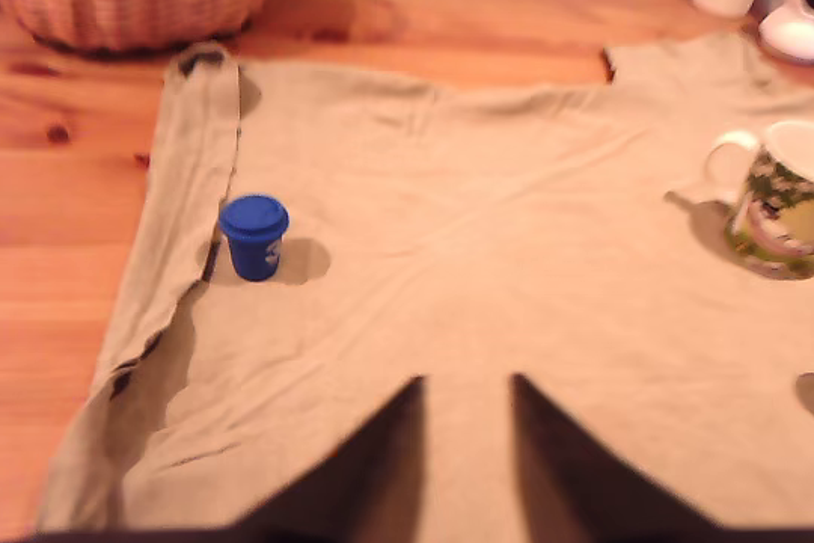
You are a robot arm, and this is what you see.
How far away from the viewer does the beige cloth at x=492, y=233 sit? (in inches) around 17.6 in
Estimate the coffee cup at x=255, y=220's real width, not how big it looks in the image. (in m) around 0.031 m
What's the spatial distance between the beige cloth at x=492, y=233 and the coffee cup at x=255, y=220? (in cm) around 15.8 cm
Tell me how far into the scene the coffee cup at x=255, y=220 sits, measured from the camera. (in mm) around 360 mm
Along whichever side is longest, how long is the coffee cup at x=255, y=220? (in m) around 0.045 m
